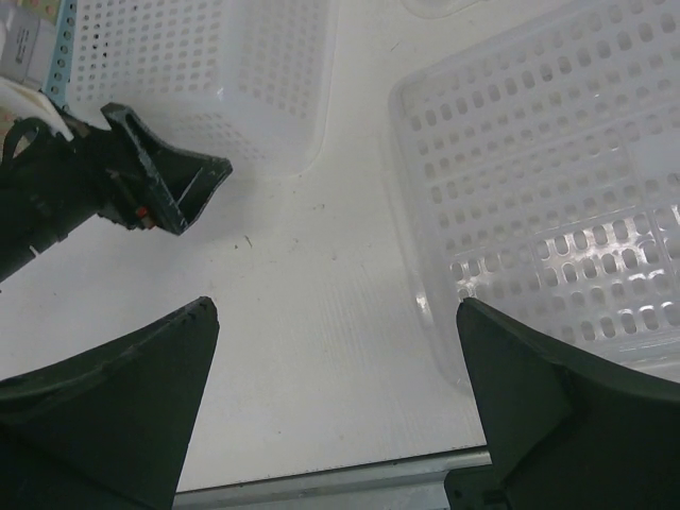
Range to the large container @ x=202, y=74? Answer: ~12.4 in
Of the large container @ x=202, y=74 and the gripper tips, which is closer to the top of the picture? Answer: the large container @ x=202, y=74
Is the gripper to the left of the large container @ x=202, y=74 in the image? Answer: nope
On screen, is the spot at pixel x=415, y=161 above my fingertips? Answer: yep
